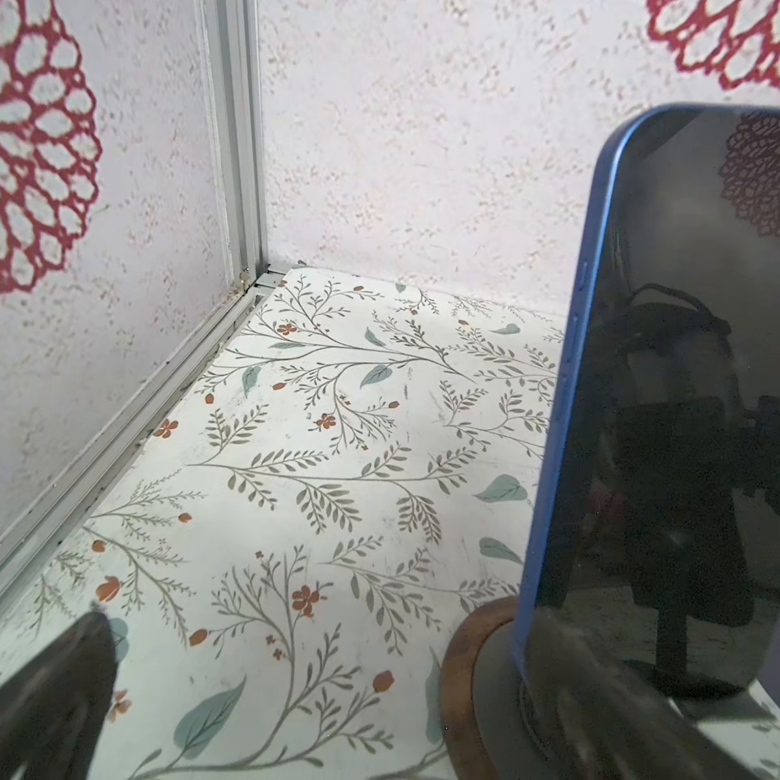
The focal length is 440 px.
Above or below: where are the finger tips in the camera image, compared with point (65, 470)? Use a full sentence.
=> In the camera image, the finger tips are below point (65, 470).
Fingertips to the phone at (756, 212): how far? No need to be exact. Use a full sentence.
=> The distance separating the phone at (756, 212) from the fingertips is 128 mm.
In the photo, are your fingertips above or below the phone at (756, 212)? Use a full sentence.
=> In the photo, the fingertips are below the phone at (756, 212).
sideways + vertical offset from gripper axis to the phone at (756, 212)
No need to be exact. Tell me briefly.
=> Go 95 mm right and 77 mm up.
